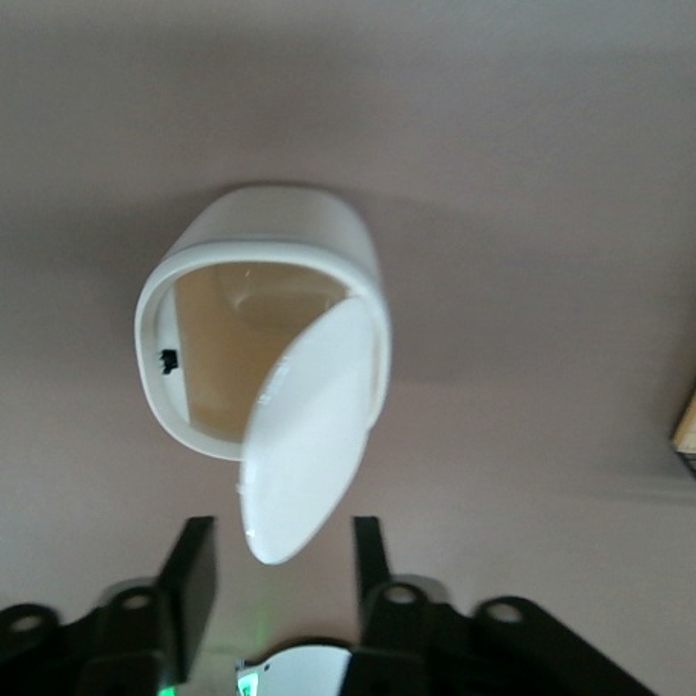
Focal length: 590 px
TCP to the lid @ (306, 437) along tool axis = 11 centimetres
